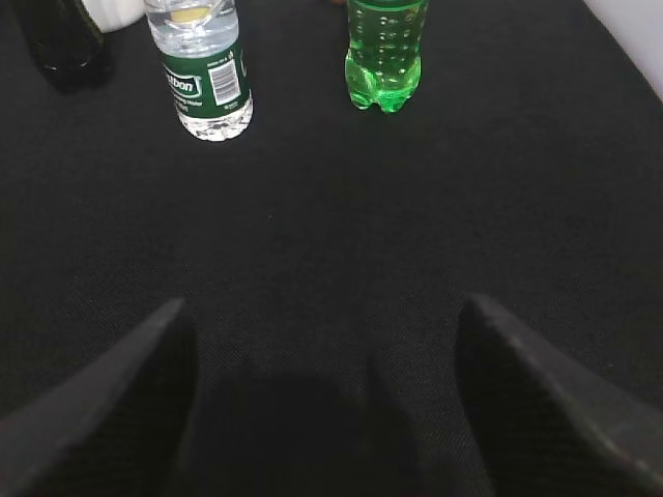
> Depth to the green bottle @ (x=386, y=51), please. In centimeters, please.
36
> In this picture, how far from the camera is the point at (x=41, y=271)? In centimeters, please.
31
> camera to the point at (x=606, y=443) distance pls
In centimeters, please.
7
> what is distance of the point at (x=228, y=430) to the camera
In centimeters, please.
25
